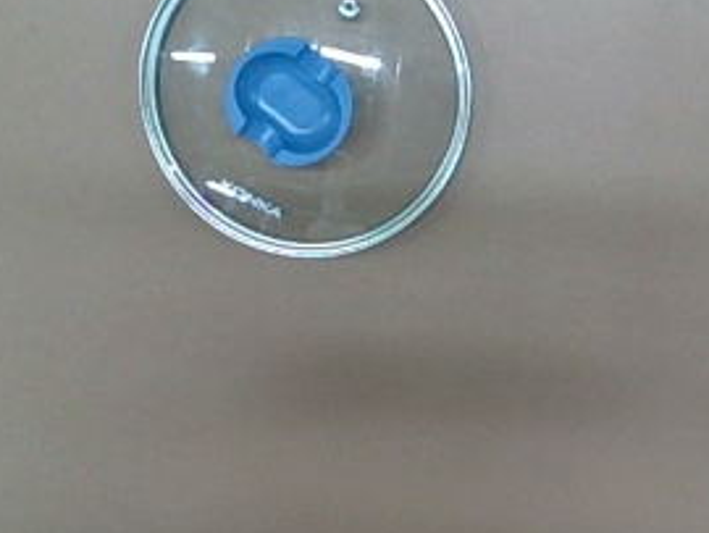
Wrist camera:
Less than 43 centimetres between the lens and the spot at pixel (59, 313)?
No.
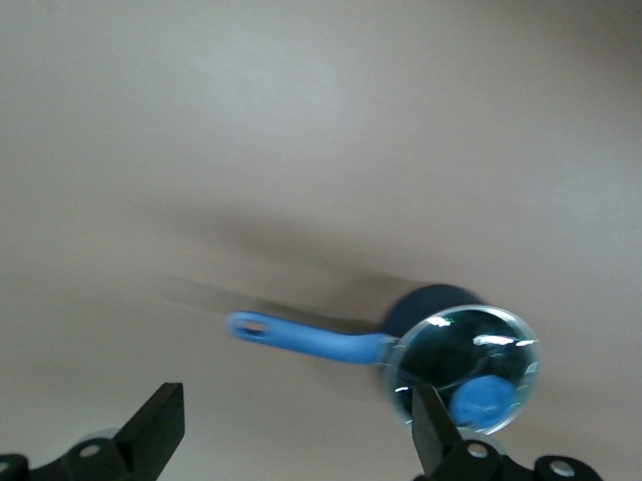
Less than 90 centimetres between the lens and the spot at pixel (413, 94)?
Yes.
